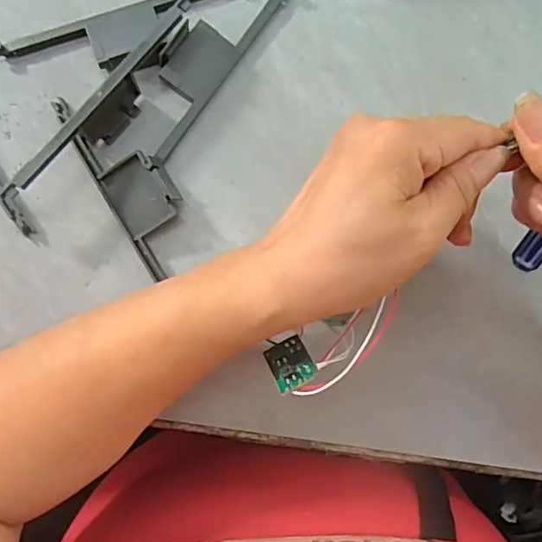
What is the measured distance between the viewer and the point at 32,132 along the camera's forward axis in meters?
0.294

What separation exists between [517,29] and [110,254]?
277mm

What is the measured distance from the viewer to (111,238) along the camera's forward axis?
0.294 metres

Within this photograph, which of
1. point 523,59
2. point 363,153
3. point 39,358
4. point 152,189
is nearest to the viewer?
point 363,153

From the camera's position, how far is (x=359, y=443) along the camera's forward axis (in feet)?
0.981

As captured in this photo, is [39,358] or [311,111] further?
[311,111]

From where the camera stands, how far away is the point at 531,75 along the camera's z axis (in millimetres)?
314

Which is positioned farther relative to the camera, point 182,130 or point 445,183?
point 182,130

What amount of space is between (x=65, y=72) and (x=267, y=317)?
19.1 cm

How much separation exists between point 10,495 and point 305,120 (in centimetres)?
23.5

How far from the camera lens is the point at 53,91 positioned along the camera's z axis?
0.963ft

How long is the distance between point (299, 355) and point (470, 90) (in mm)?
195

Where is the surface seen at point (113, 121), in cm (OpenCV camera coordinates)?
(-8.7, -8.3, 29.2)

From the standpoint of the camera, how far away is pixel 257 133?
0.303 metres

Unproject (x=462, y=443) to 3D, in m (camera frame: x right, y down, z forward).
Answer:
(0.107, 0.097, 0.299)

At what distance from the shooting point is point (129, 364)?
0.219 m

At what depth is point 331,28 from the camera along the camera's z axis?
31.1 centimetres

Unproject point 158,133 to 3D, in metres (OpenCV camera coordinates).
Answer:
(-0.063, -0.077, 0.296)

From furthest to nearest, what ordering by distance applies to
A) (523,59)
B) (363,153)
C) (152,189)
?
(523,59) → (152,189) → (363,153)

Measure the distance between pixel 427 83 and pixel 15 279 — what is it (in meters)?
0.260

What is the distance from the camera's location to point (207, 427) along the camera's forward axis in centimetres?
29.4

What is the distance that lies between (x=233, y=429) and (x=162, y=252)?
0.345 feet

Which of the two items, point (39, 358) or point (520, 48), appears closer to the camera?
point (39, 358)
